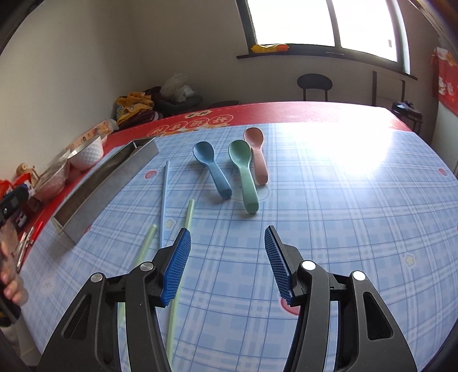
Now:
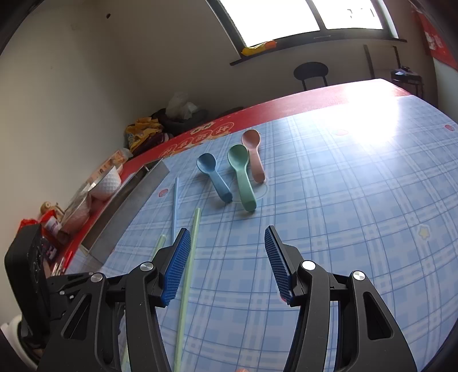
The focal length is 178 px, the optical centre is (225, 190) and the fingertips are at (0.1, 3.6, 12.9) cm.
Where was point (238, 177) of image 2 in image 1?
[242, 175]
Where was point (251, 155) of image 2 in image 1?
[255, 154]
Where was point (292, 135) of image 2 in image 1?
[295, 143]
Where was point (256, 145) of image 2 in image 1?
[259, 145]
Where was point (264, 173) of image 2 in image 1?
[267, 175]
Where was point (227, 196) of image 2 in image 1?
[226, 192]
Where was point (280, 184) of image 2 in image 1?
[282, 190]
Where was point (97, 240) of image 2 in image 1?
[73, 216]
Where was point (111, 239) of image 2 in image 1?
[88, 217]
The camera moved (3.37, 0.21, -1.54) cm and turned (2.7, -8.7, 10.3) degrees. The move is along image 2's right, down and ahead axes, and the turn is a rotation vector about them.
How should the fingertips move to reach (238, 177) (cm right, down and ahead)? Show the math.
Match in image 1: (242, 175)
Lens distortion: small
Corrected for the turn = (242, 175) rotated by (-2.7, 8.7, -10.3) degrees = (267, 178)
Disparity in x = 267 - 238 = 29 px
Pixels from centre = 267 - 225 = 42 px
Depth = (focal length × move right - pixels from centre × move ahead) / disparity = (178 × 3.37 - 42 × (-1.54)) / 29 = (599.86 - (-64.68)) / 29 = 664.54 / 29 = 22.9 cm
Right of the camera = (x - centre x) × depth / focal length = (238 - 225) × 22.9 / 178 = 1.7 cm
Down from the camera = (y - centre y) × depth / focal length = (177 - 190) × 22.9 / 178 = -1.7 cm
From the fingertips = (right, down, depth) - fingertips = (1.7, -1.7, 22.9) - (0.1, 3.6, 12.9) = (1.6, -5.3, 10.0) cm
Would the fingertips close on that exact spot? no
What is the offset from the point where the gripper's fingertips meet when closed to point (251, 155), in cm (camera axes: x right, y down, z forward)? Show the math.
Match in image 1: (255, 154)
Lens distortion: small
Corrected for the turn = (255, 154) rotated by (-2.7, 8.7, -10.3) degrees = (277, 154)
Disparity in x = 277 - 251 = 26 px
Pixels from centre = 277 - 225 = 52 px
Depth = (focal length × move right - pixels from centre × move ahead) / disparity = (178 × 3.37 - 52 × (-1.54)) / 26 = (599.86 - (-80.08)) / 26 = 679.94 / 26 = 26.2 cm
Right of the camera = (x - centre x) × depth / focal length = (251 - 225) × 26.2 / 178 = 3.8 cm
Down from the camera = (y - centre y) × depth / focal length = (155 - 190) × 26.2 / 178 = -5.2 cm
From the fingertips = (right, down, depth) - fingertips = (3.8, -5.2, 26.2) - (0.1, 3.6, 12.9) = (3.7, -8.8, 13.3) cm
Would the fingertips close on that exact spot? no
